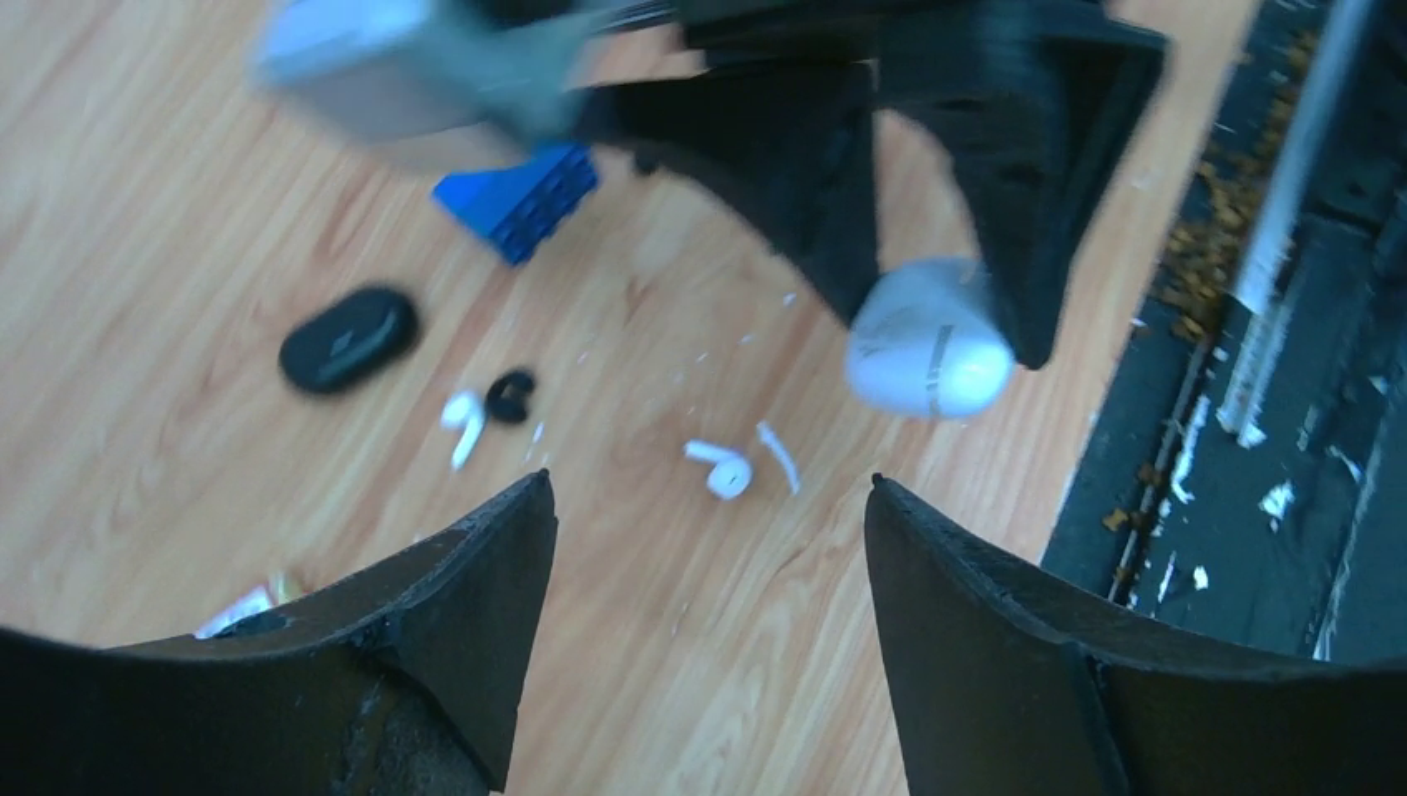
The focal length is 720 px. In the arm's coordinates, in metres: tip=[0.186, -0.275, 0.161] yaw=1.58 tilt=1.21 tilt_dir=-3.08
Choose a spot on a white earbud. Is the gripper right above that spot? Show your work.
White earbud: pixel (730, 476)
Spot straight below the gripper: (756, 563)
Gap right in the image ≈ -0.010 m
Gap up in the image ≈ 0.033 m
Image right, in the arm's axes = (cos(yaw), sin(yaw)) = (cos(1.58), sin(1.58)) = (-0.009, 1.000)
Image up, in the arm's axes = (-sin(yaw), cos(yaw)) = (-1.000, -0.009)
Move = gap right · image right + gap up · image up = -0.010 · (-0.009, 1.000) + 0.033 · (-1.000, -0.009) = (-0.033, -0.010) m
Goal = tip + move = (0.186, -0.275) + (-0.033, -0.010) = (0.153, -0.285) m
Distance to move = √((-0.033)² + (-0.010)²) = 0.034 m
Lined up (within 0.02 m)? 0.034 ≥ 0.02, so no
